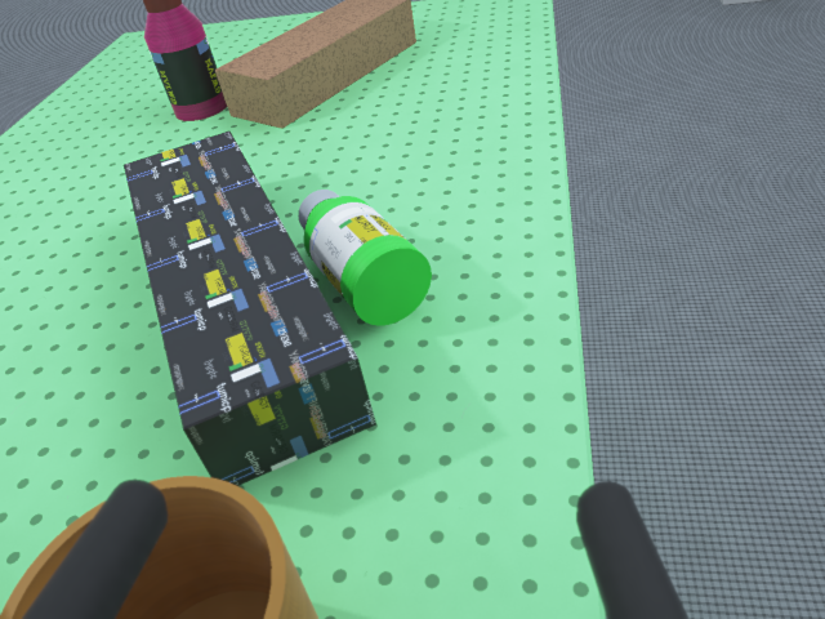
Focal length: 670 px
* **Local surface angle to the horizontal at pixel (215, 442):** 90°
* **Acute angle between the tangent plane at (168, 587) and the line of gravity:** 2°
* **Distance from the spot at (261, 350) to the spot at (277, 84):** 0.33 meters
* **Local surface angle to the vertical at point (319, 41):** 88°
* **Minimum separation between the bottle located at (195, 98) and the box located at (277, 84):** 0.02 meters
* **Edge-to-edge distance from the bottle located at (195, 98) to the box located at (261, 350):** 0.15 meters
